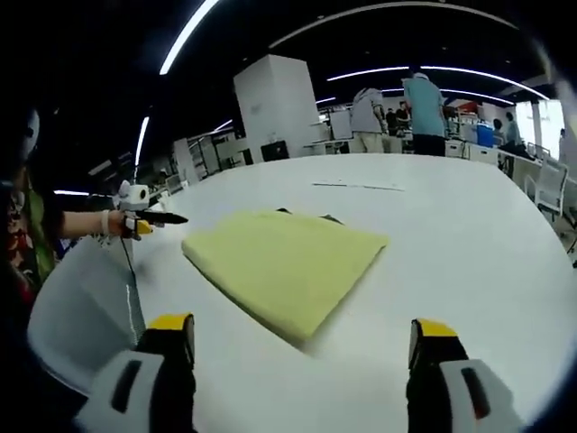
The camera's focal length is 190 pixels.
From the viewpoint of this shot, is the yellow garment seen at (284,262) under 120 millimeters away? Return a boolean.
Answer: false
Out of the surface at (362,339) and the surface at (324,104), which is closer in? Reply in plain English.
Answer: the surface at (362,339)
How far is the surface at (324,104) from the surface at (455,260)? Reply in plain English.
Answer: ~6175 millimeters
